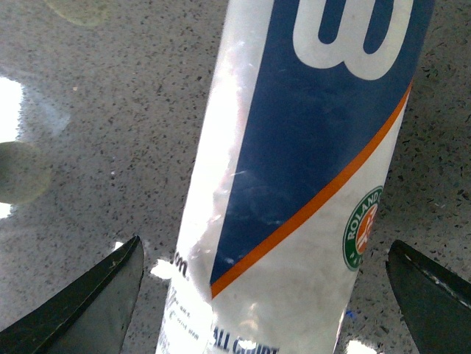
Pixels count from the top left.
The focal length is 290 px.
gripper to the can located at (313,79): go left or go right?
Confirmed: right.
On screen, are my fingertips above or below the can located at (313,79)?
In the shot, the fingertips are below the can located at (313,79).
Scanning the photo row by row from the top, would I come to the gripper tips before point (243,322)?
Yes.
